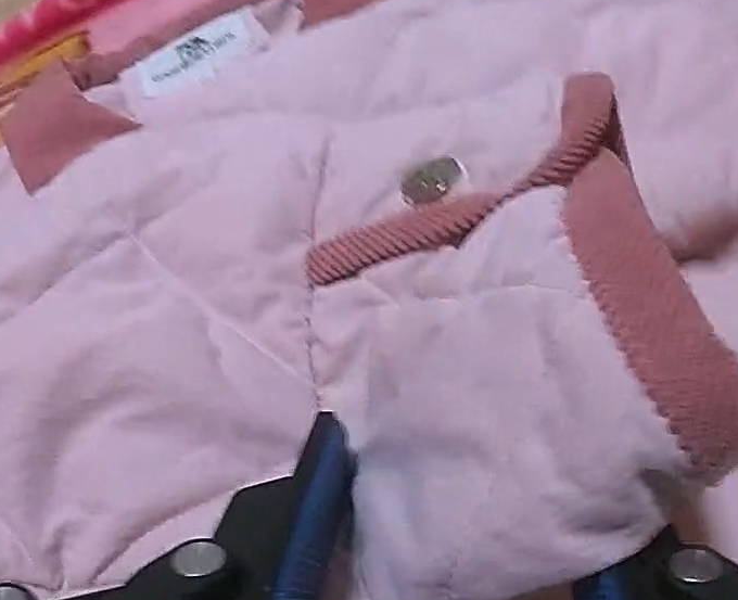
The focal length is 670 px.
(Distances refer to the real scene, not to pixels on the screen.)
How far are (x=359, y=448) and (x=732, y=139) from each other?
0.16 m

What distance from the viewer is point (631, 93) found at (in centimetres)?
21.4

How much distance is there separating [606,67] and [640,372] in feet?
0.58

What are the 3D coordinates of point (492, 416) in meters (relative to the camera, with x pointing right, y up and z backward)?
(0.017, -0.017, -0.093)

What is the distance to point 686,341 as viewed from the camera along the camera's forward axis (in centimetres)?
8.3

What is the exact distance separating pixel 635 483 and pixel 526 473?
1.5 centimetres

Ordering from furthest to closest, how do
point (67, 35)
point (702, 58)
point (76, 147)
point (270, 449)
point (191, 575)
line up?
point (67, 35), point (76, 147), point (702, 58), point (270, 449), point (191, 575)

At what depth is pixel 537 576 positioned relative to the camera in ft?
0.27

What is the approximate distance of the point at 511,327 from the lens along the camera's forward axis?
0.324 feet

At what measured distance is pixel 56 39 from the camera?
48.8 cm

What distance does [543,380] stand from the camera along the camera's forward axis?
9.0 centimetres

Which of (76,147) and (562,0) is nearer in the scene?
(562,0)

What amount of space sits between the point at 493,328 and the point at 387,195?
4.14 inches

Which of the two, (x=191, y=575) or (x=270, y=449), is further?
(x=270, y=449)

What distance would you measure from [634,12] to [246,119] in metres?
0.16

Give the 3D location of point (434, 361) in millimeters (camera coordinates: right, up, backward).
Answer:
(10, -10, -105)

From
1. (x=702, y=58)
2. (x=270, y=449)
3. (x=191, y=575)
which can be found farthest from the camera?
(x=702, y=58)

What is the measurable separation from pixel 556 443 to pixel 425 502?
0.074 ft

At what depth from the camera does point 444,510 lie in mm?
92

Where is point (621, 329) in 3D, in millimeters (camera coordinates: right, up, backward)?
(35, -4, -88)

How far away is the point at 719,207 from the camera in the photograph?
7.17 inches

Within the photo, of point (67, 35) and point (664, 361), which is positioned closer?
point (664, 361)

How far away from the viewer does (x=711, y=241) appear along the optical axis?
18.6 cm
